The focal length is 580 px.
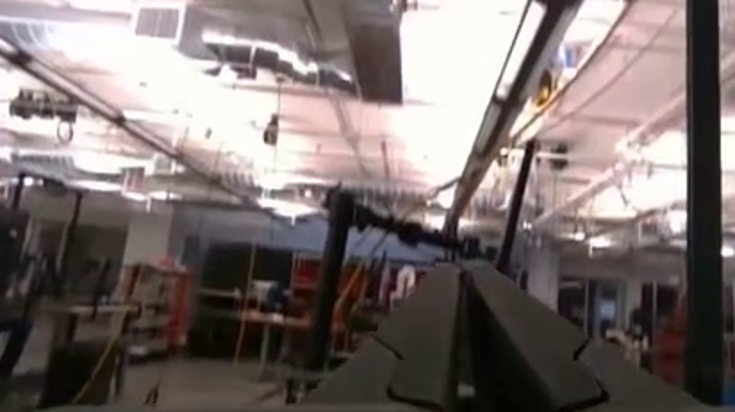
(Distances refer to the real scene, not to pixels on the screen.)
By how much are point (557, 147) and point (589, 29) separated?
144.8 cm

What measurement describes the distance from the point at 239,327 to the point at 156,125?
71.15 inches

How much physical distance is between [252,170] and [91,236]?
1316 millimetres

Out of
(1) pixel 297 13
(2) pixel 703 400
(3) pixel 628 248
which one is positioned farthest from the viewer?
(3) pixel 628 248

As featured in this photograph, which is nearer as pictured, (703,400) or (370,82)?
(703,400)

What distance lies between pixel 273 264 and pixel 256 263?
14.5cm

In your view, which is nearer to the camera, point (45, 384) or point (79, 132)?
point (45, 384)

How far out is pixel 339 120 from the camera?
4731mm

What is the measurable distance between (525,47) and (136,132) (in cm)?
327.5

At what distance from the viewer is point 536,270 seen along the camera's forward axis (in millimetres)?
4498

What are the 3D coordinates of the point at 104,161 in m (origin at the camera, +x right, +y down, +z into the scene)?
(-2.149, -0.370, 4.889)

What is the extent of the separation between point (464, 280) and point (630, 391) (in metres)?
0.040

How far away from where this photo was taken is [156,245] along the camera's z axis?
4.808 metres

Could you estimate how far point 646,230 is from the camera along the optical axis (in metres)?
4.484

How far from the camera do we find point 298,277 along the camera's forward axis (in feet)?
15.651

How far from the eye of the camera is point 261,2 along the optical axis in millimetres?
3467

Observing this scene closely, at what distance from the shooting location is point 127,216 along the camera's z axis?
4.846 m

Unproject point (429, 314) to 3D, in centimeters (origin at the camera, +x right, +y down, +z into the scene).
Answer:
(0.9, 1.5, 8.2)

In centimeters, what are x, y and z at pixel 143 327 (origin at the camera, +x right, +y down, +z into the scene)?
(-172.5, 93.7, 463.6)

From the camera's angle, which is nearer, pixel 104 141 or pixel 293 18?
pixel 293 18

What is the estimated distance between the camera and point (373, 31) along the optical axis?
127.18 inches

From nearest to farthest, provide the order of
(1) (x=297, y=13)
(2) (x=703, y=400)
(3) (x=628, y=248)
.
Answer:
(2) (x=703, y=400), (1) (x=297, y=13), (3) (x=628, y=248)

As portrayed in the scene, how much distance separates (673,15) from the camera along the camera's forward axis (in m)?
2.983
